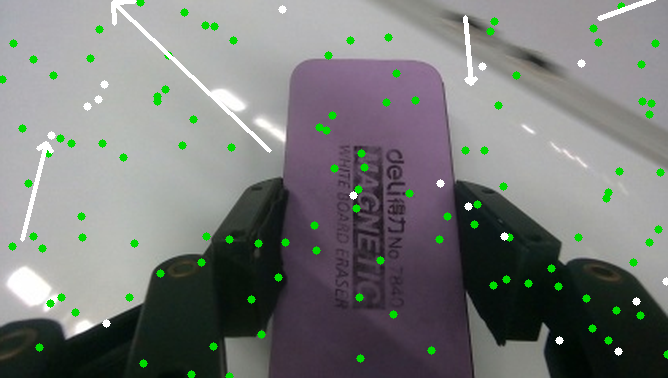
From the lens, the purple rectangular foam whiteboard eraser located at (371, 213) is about 87 millimetres away.
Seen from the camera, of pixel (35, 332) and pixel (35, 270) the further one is pixel (35, 270).
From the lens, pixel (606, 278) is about 62 millimetres away.
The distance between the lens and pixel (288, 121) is 95 millimetres.
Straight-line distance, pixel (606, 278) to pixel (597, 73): 155 millimetres.
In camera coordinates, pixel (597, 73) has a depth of 171 millimetres.
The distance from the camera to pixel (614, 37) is 181 millimetres.
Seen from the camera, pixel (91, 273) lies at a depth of 113 millimetres.
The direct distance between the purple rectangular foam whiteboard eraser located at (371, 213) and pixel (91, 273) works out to 95 millimetres.
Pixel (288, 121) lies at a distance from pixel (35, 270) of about 97 millimetres.
